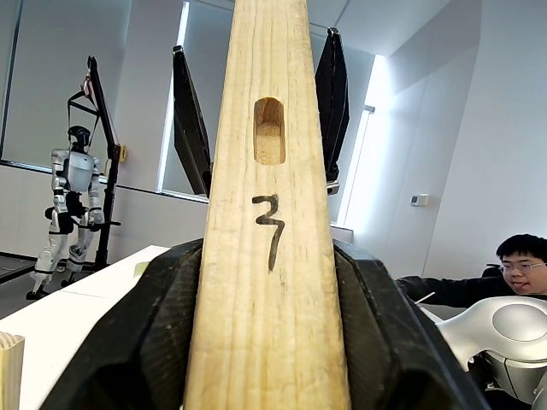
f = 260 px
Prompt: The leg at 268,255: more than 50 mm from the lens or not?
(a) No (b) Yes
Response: (b) Yes

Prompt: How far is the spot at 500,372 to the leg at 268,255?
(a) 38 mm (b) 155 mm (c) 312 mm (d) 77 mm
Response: (c) 312 mm

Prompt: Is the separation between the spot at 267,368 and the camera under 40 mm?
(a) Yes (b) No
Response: (b) No

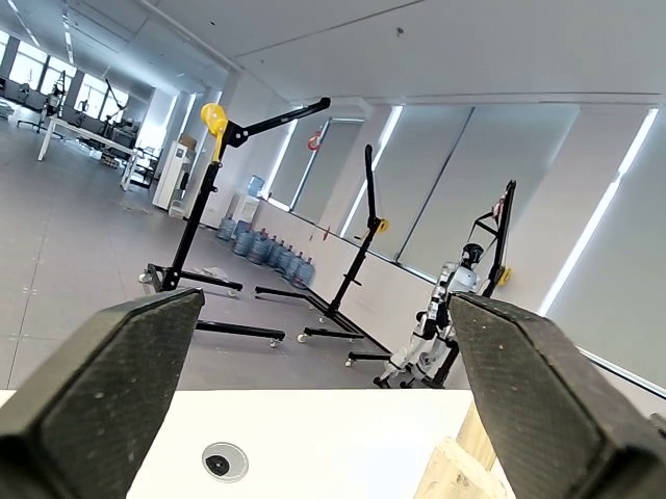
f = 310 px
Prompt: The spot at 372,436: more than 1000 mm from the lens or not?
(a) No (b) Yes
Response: (a) No

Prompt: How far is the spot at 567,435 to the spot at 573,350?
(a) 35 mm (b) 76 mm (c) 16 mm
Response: (c) 16 mm

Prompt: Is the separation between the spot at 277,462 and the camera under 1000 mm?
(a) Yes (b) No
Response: (a) Yes

